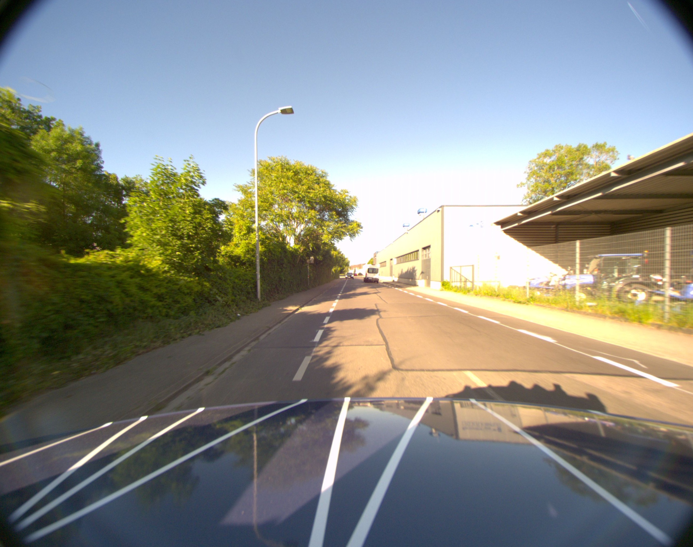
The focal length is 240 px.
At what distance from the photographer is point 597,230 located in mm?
16331

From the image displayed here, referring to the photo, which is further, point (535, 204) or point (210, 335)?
point (535, 204)

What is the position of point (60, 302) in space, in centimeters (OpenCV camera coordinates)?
(-447, 40, 378)

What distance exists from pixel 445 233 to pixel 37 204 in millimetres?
21814

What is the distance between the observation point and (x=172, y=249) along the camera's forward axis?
282 inches

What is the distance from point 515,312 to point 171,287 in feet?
38.3

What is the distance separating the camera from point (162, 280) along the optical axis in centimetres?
604

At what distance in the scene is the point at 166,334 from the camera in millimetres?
5357

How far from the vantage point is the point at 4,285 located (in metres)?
3.05

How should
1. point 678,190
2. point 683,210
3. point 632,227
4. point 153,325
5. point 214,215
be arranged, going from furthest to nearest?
point 632,227 → point 683,210 → point 678,190 → point 214,215 → point 153,325

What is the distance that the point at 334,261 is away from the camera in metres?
34.9

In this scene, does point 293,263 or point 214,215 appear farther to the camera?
point 293,263

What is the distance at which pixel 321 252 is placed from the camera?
2158cm

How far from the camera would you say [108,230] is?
29.3 meters

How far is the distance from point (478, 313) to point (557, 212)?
32.3 ft

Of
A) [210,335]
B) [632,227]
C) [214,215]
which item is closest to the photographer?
[210,335]

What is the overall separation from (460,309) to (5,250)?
1157 cm

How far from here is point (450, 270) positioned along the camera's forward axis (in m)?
20.8

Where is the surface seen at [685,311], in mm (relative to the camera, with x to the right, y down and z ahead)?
(7910, 822, 5706)

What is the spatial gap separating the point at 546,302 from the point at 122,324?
13.7 metres

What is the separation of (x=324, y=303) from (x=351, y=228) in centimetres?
781

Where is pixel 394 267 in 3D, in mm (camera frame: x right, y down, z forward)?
(8506, -1560, 44354)

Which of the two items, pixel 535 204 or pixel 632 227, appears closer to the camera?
pixel 535 204
